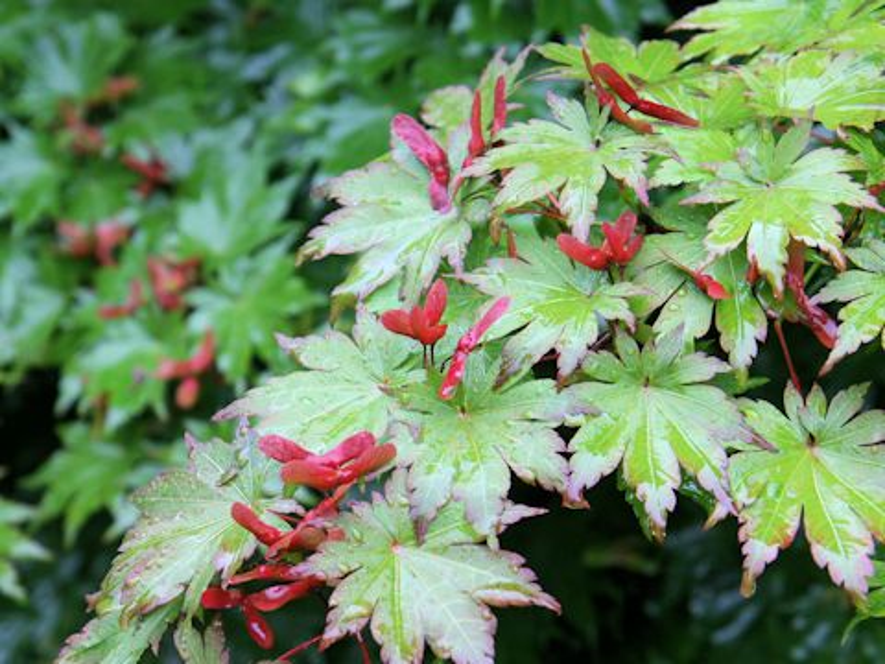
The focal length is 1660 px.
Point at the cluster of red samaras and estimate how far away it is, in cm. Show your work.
Location: (301, 532)
Opposite edges: (246, 626), (360, 432)
Apparent span = sqrt((360 - 246)**2 + (626 - 432)**2) = 225 px
Real span ~ 6.8 cm
Distance from the camera = focal length * real span / apparent span = 1660 * 6.8 / 225 = 50.2 cm
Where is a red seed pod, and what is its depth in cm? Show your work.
Location: (471, 347)
Opposite edges: (439, 397), (502, 297)
Apparent span = sqrt((502 - 439)**2 + (397 - 297)**2) = 118 px
Real span ~ 3.6 cm
Distance from the camera = focal length * real span / apparent span = 1660 * 3.6 / 118 = 50.6 cm
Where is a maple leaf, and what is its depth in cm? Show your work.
Location: (334, 386)
Opposite edges: (216, 417), (415, 353)
Apparent span = sqrt((415 - 216)**2 + (417 - 353)**2) = 209 px
Real span ~ 6.6 cm
Distance from the camera = focal length * real span / apparent span = 1660 * 6.6 / 209 = 52.4 cm
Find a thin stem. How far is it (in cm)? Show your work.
Location: (788, 356)
Opposite edges: (775, 321), (801, 393)
Apparent span = sqrt((801 - 775)**2 + (393 - 321)**2) = 77 px
Real span ~ 2.4 cm
Distance from the camera = focal length * real span / apparent span = 1660 * 2.4 / 77 = 51.7 cm
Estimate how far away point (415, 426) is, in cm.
49.9
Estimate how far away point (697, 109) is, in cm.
56.5
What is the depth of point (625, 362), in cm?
51.5
